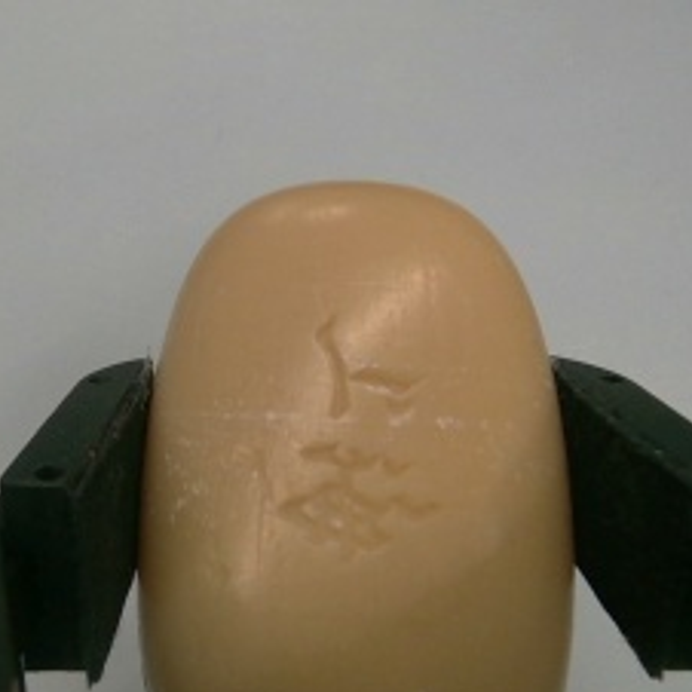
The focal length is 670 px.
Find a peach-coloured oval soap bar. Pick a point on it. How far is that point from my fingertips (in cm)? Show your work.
Where the fingertips would meet: at (332, 411), depth ≈ 11.4 cm
Peach-coloured oval soap bar: at (359, 552), depth ≈ 7.4 cm
Forward = object depth - fingertip depth = 7.4 - 11.4 = -4.0 cm
Right of the fingertips ≈ 0.0 cm
Down from the fingertips ≈ 1.3 cm
Distance = sqrt(forward^2 + right^2 + down^2) = sqrt((-4.0)^2 + 0.0^2 + 1.3^2) = 4.2 cm
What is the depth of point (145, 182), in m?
0.248
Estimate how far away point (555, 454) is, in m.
0.084
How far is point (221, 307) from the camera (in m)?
0.089
